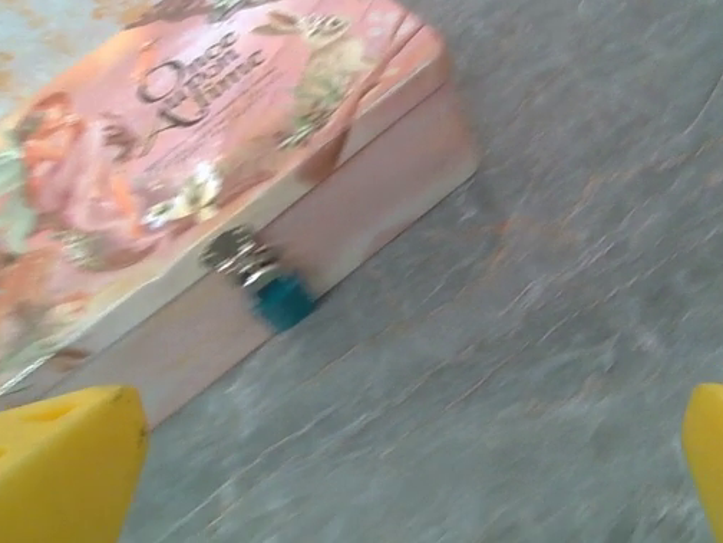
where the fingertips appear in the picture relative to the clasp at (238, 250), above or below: below
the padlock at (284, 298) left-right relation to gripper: left
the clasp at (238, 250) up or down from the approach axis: down
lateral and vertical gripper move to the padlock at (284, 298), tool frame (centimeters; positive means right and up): [-5.7, -7.6]
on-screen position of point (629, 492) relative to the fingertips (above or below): below
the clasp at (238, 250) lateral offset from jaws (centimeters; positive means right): -7.0
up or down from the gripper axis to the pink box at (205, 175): down
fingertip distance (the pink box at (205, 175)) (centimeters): 17.1
